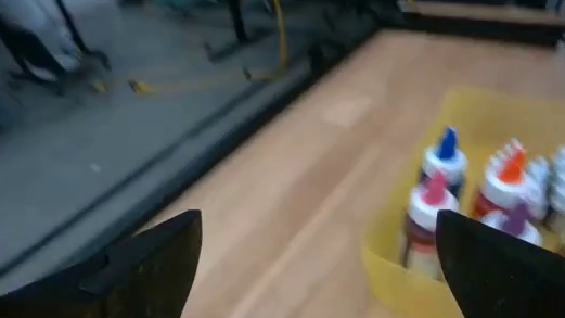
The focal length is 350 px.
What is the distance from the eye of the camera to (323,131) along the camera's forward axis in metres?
0.476

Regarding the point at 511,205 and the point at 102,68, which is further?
the point at 102,68

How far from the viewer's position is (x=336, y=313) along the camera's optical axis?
27.7 centimetres

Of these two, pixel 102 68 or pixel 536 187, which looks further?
pixel 102 68

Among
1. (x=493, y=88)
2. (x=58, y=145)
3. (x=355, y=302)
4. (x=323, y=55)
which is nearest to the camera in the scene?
(x=355, y=302)

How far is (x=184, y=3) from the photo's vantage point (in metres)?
3.921

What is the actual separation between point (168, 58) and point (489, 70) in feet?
9.392

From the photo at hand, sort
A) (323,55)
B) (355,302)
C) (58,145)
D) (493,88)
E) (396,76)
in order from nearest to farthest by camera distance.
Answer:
1. (355,302)
2. (493,88)
3. (396,76)
4. (323,55)
5. (58,145)

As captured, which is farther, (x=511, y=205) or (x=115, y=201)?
(x=115, y=201)

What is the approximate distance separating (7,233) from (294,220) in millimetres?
1764

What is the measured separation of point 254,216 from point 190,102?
2083 mm

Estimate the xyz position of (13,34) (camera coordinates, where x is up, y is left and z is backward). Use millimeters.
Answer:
(859, 1854, -2448)

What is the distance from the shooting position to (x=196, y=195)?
0.407 m

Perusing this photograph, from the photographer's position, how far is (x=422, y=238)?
22.9cm

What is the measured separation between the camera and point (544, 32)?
623mm

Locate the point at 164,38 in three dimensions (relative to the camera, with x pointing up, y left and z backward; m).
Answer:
(1.146, 1.127, -3.383)

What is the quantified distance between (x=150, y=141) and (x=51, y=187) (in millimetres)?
539

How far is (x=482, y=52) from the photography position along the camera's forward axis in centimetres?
60.2

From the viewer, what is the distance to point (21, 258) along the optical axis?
1.446 meters

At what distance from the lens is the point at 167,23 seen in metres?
3.776

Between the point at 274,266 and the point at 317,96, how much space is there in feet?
1.018

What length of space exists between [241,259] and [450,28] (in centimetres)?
61.3

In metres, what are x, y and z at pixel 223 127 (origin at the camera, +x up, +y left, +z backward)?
(0.180, 0.337, -2.036)
